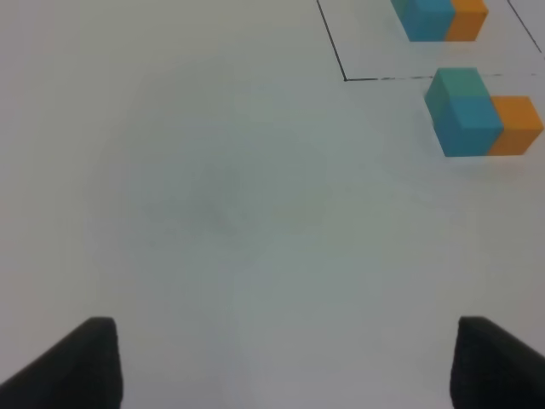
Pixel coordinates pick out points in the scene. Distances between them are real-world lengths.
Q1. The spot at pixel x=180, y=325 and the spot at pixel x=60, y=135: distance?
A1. Estimated: 20.5 centimeters.

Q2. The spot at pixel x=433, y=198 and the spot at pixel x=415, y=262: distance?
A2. Estimated: 6.9 centimeters.

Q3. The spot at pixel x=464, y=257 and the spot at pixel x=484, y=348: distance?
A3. Estimated: 32.9 centimeters.

